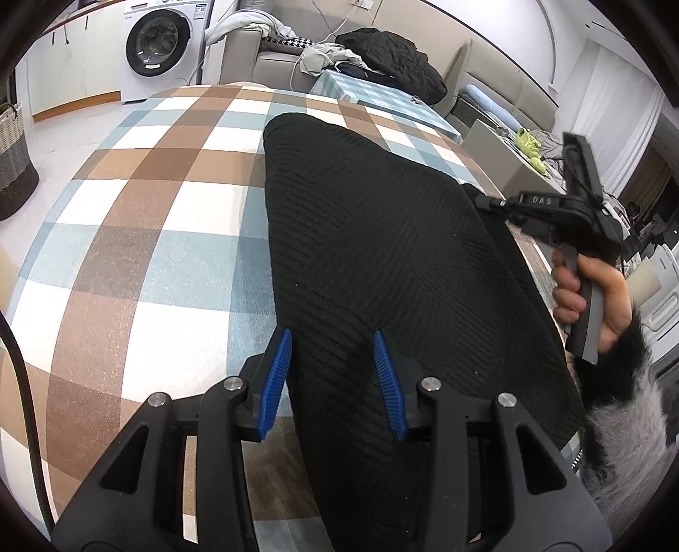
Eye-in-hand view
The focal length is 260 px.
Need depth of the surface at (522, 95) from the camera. around 2.294 metres
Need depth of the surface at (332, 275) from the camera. around 0.151 metres
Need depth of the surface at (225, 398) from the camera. around 0.068 metres
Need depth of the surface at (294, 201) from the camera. around 0.177 metres
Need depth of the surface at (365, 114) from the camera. around 0.527 metres
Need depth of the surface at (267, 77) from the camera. around 1.391 metres
